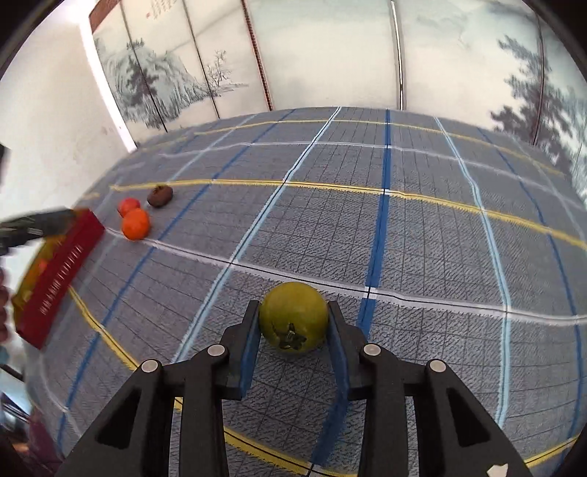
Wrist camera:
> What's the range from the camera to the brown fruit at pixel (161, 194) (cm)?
About 25.6 cm from the camera.
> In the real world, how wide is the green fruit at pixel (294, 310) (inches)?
1.3 in
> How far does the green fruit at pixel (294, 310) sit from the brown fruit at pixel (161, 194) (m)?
About 0.253 m apart.
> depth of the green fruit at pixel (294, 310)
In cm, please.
That's 10.1 cm.
